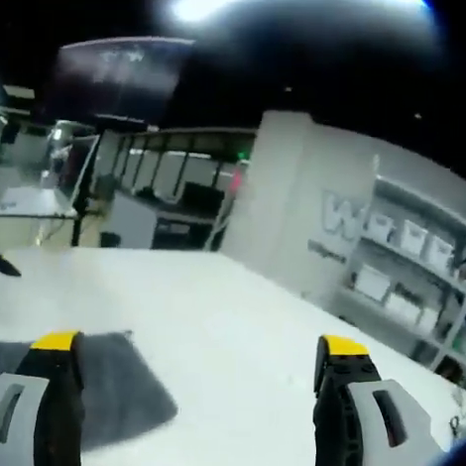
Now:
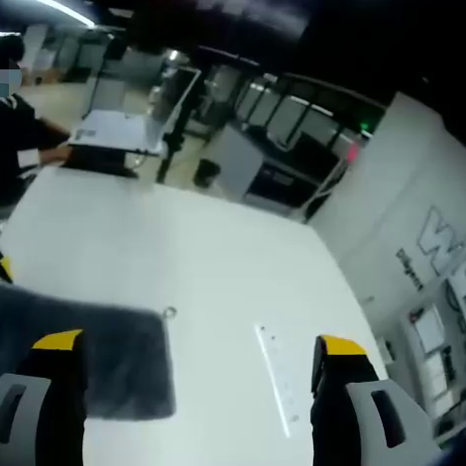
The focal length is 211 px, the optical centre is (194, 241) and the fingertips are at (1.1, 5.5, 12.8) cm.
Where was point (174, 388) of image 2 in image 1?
[169, 392]
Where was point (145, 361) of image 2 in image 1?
[128, 372]
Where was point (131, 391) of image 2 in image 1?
[127, 401]
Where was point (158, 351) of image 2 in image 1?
[135, 362]
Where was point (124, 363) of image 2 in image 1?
[108, 378]
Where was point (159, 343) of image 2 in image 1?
[133, 356]
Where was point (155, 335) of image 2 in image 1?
[125, 351]
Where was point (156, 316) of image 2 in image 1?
[119, 336]
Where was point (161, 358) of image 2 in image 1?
[142, 367]
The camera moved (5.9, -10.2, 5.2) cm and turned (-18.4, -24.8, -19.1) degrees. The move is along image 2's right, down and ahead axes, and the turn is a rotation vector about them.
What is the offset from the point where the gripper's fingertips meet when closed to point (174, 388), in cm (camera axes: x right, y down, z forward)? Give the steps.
Match in image 1: (169, 392)
Lens distortion: too large to triangulate
Estimated depth ≈ 25.6 cm
Right of the camera ≈ -3.0 cm
Down from the camera ≈ 21.8 cm
From the fingertips = (right, down, depth) - fingertips = (-3.0, 21.8, 25.6) - (1.1, 5.5, 12.8) = (-4.1, 16.3, 12.8) cm
Between the fingers? no
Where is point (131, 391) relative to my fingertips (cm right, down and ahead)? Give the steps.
Match in image 1: (127, 401)
Lens distortion: too large to triangulate
Estimated depth ≈ 23.1 cm
Right of the camera ≈ -8.8 cm
Down from the camera ≈ 21.0 cm
From the fingertips = (right, down, depth) - fingertips = (-8.8, 21.0, 23.1) - (1.1, 5.5, 12.8) = (-9.9, 15.5, 10.3) cm
Between the fingers? no
